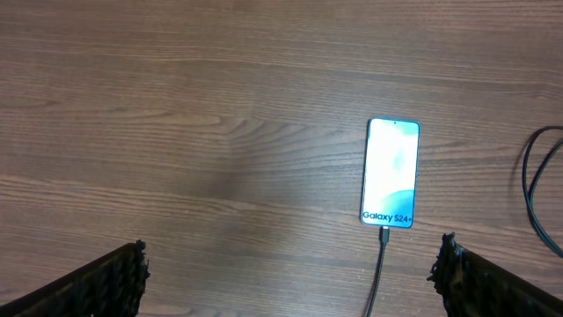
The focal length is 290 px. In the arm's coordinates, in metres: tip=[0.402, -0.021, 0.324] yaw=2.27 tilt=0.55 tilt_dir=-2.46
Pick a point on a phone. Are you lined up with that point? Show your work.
Phone: at (393, 135)
Going straight down, the gripper lands at: (278, 203)
Error right in the image ≈ 0.170 m
Error up in the image ≈ 0.103 m
Image right, in the arm's axes = (cos(yaw), sin(yaw)) = (cos(2.27), sin(2.27)) = (-0.644, 0.765)
Image up, in the arm's axes = (-sin(yaw), cos(yaw)) = (-0.765, -0.644)
Move = error right · image right + error up · image up = 0.170 · (-0.644, 0.765) + 0.103 · (-0.765, -0.644) = (-0.188, 0.064) m
Goal = tip + move = (0.402, -0.021) + (-0.188, 0.064) = (0.214, 0.043) m
Distance to move = √((-0.188)² + 0.064²) = 0.199 m
Lined up (within 0.02 m)? 0.199 ≥ 0.02, so no
